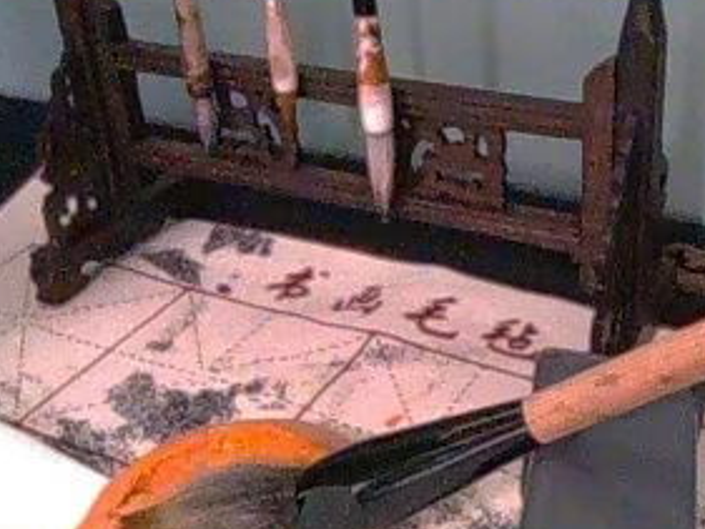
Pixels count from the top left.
Please report the distance between the lens and the spot at x=48, y=432. [metres] Just the number.
=> 0.396
Please report the distance between the lens and the spot at x=480, y=94. [metres] Just the number.
=> 0.359
Please report the distance between the lens and the spot at x=608, y=129. [metres] Just the number.
=> 0.328
Please report the distance between the lens and the spot at x=387, y=467. [metres] Just the number.
=> 0.264
Please report the distance between the lens and the spot at x=234, y=334. [metres] Just the number.
=> 0.433
